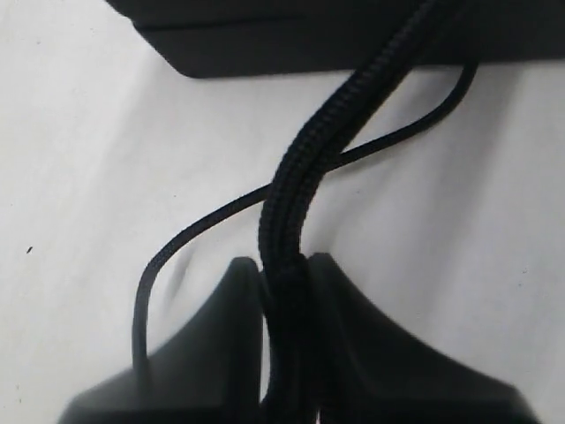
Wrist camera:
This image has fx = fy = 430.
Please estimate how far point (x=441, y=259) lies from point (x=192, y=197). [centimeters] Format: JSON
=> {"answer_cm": 14.6}
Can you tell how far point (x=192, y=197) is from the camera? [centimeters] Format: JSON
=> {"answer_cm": 26.2}
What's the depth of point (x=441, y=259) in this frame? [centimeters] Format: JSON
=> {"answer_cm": 23.0}
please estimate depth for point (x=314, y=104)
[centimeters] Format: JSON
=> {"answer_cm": 25.7}
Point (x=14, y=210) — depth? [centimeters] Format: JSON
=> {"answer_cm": 28.4}
